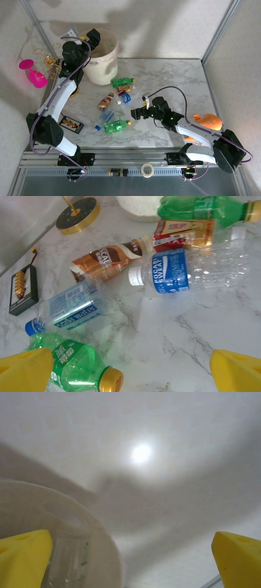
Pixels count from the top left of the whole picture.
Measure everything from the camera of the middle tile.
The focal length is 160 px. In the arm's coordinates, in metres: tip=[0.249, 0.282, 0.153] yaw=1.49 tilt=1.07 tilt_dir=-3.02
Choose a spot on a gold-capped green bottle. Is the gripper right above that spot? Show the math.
Gold-capped green bottle: pixel (77, 367)
Spot straight below the gripper: (170, 383)
Offset right in the picture ≈ -0.103 m
Offset up in the picture ≈ 0.015 m
Picture right, in the arm's axes = (cos(yaw), sin(yaw)) = (cos(1.49), sin(1.49)) = (0.081, 0.997)
Picture up, in the arm's axes = (-sin(yaw), cos(yaw)) = (-0.997, 0.081)
Move = offset right × picture right + offset up × picture up = -0.103 × (0.081, 0.997) + 0.015 × (-0.997, 0.081) = (-0.023, -0.101) m
Goal = tip + move = (0.249, 0.282) + (-0.023, -0.101) = (0.226, 0.181) m
Length of the move = √((-0.023)² + (-0.101)²) = 0.104 m
Lined up (within 0.02 m)? 0.104 ≥ 0.02, so no
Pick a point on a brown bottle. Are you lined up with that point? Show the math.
Brown bottle: pixel (108, 261)
Spot straight below the gripper: (170, 383)
Offset right in the picture ≈ -0.075 m
Offset up in the picture ≈ 0.189 m
Picture right, in the arm's axes = (cos(yaw), sin(yaw)) = (cos(1.49), sin(1.49)) = (0.081, 0.997)
Picture up, in the arm's axes = (-sin(yaw), cos(yaw)) = (-0.997, 0.081)
Move = offset right × picture right + offset up × picture up = -0.075 × (0.081, 0.997) + 0.189 × (-0.997, 0.081) = (-0.195, -0.059) m
Goal = tip + move = (0.249, 0.282) + (-0.195, -0.059) = (0.054, 0.223) m
Length of the move = √((-0.195)² + (-0.059)²) = 0.204 m
Lined up (within 0.02 m)? 0.204 ≥ 0.02, so no
